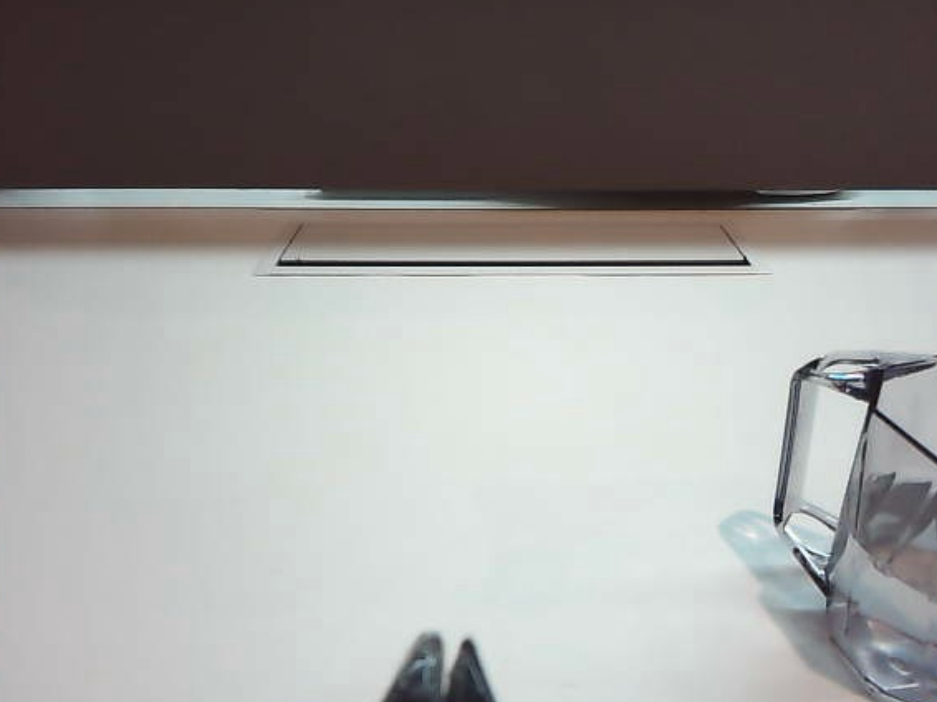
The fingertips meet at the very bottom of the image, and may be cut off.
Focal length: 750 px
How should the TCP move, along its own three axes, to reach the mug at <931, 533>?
129 mm to the right, 72 mm down, 108 mm forward
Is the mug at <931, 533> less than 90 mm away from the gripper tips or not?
no
